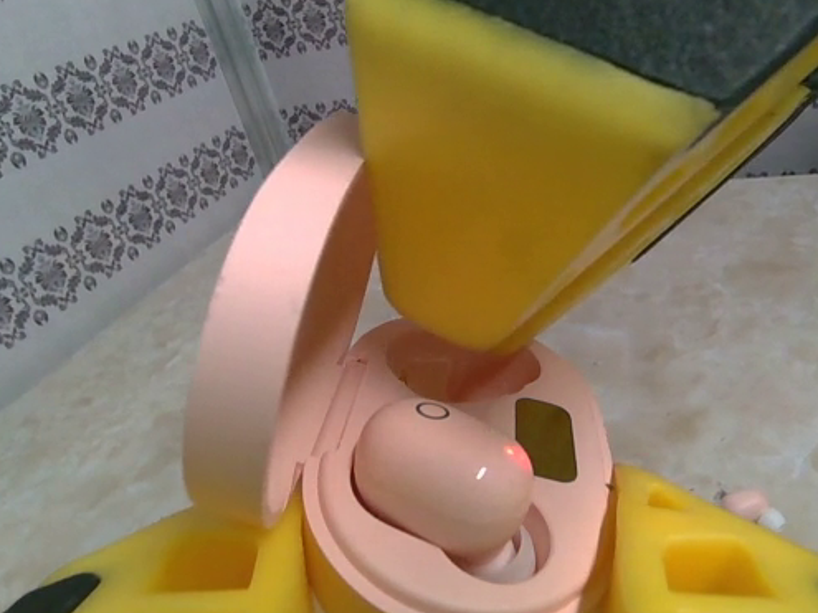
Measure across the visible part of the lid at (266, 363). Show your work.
True size ≈ 4.6 cm
Endpoints: (217, 513), (349, 115)
Apparent size = √((349 - 217)² + (513 - 115)²) = 419 px
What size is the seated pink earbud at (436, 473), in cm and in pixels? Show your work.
True size ≈ 2.1 cm
Endpoints: (363, 429), (521, 524)
Apparent size = √((521 - 363)² + (524 - 429)²) = 184 px
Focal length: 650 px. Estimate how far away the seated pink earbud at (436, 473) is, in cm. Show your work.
Depth = focal length × true size / apparent size = 650 × 2.1 / 184 = 7.4 cm
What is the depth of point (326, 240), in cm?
5.9
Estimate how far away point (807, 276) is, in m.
0.464
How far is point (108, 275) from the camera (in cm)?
66.7
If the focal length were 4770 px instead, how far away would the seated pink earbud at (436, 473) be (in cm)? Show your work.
Depth = focal length × true size / apparent size = 4770 × 2.1 / 184 = 54.4 cm
